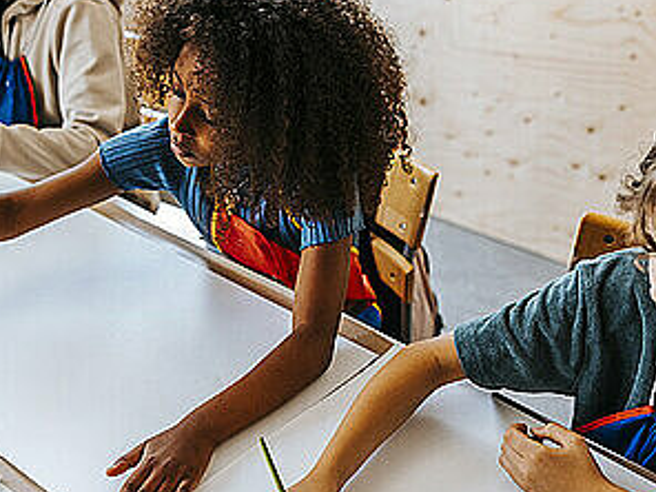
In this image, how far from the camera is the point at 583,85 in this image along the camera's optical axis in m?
2.48

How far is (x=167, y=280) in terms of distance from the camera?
3.96 feet

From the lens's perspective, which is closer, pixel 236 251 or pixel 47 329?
pixel 47 329

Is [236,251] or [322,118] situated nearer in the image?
[322,118]

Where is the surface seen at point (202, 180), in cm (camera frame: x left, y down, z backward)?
(17, -9, -129)

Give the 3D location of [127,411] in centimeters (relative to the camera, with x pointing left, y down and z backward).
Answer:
(21, 17, -98)

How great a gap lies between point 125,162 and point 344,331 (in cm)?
39

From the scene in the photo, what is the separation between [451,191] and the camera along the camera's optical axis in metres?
2.79

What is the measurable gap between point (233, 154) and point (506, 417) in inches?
15.8

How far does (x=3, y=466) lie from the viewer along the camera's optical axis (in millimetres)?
899

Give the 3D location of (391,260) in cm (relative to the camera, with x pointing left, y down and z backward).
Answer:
(-8, 2, -131)

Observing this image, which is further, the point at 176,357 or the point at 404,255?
the point at 404,255

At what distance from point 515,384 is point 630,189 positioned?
0.76 feet

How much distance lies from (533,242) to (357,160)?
65.2 inches

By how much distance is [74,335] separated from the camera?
3.60ft

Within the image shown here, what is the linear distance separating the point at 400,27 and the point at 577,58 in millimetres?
525

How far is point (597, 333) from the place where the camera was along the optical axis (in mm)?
1000

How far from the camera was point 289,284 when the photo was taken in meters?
1.27

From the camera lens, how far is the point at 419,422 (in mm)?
992

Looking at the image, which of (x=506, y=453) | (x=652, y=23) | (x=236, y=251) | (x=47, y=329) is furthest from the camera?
(x=652, y=23)

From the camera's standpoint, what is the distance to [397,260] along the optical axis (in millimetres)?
1304

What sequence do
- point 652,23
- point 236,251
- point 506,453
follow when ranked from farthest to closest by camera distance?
point 652,23 → point 236,251 → point 506,453

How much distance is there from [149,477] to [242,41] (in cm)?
46
